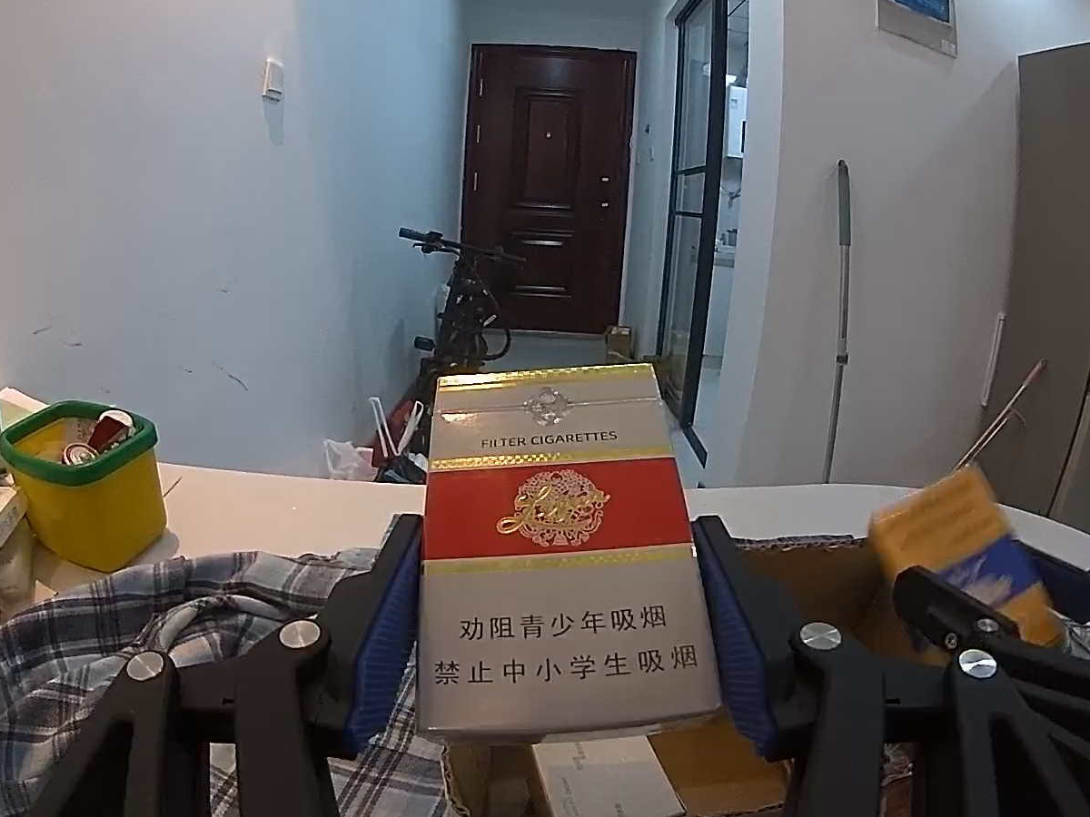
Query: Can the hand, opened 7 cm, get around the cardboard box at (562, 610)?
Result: Yes.
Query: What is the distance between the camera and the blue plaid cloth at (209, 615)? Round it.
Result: 24 cm.
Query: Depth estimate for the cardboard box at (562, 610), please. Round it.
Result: 10 cm.
